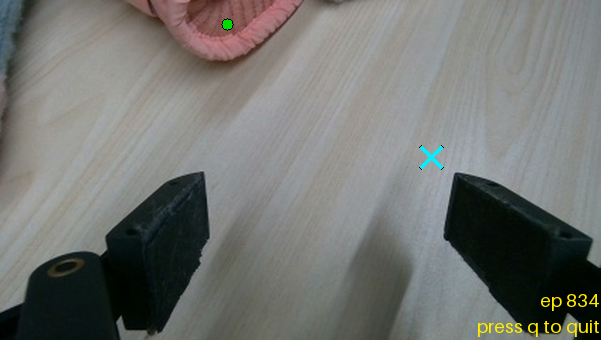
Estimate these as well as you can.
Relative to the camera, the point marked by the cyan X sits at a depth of 134 millimetres.
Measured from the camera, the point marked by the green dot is 132 millimetres away.
